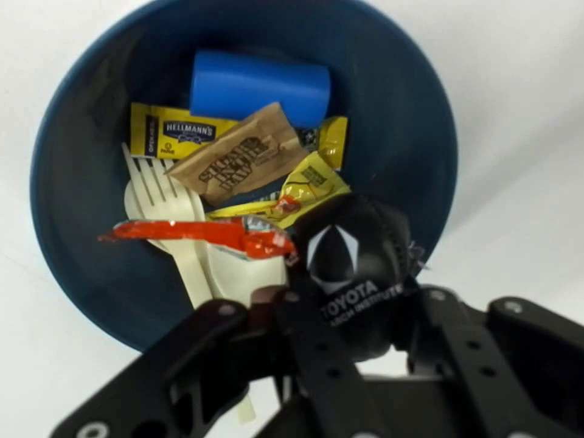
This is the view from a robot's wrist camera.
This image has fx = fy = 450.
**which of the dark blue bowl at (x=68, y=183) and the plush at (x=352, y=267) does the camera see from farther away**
The dark blue bowl

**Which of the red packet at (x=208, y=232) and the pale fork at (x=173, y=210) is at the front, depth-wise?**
The red packet

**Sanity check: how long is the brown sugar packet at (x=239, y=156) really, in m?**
~0.055 meters

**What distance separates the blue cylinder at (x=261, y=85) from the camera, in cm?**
~19.1 centimeters

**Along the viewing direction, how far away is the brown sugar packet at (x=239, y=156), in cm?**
~20.4 centimeters

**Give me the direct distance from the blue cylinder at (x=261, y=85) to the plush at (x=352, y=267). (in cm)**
~9.3 centimeters

